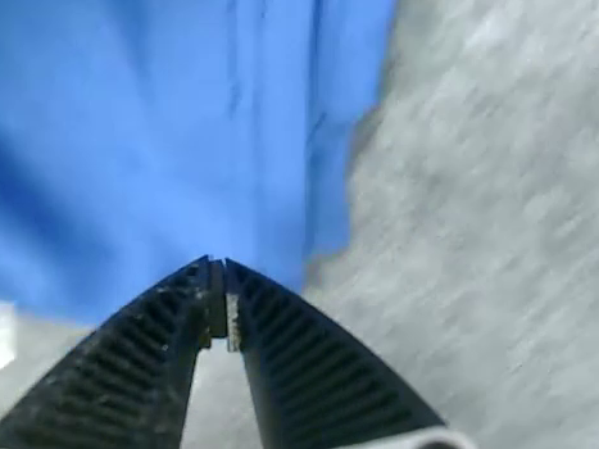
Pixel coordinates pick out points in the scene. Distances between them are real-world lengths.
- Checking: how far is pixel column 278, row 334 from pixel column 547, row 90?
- 3.8 inches
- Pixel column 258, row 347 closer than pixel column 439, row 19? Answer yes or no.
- yes
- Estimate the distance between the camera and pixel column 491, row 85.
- 5.9 inches
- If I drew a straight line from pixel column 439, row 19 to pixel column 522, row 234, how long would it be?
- 2.7 inches
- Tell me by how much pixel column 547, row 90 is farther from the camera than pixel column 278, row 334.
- 1.6 inches
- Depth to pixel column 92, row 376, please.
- 3.7 inches
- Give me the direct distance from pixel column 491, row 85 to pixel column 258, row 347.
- 3.6 inches
